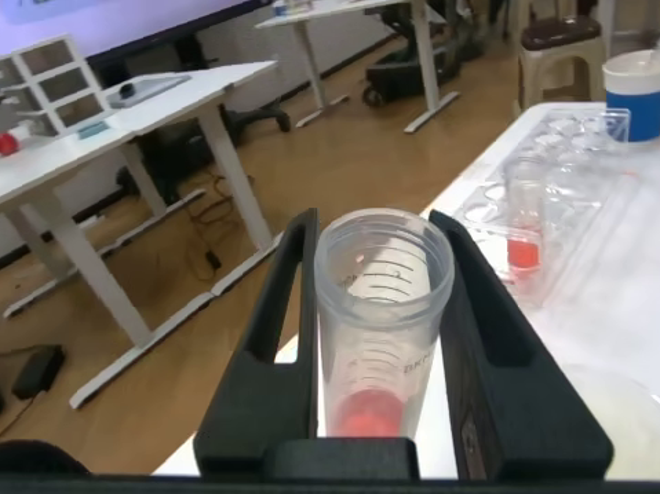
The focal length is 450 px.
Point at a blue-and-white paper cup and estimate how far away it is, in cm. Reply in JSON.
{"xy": [642, 79], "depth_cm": 47.2}
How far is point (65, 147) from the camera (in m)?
1.390
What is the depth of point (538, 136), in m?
0.470
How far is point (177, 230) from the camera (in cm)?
236.3
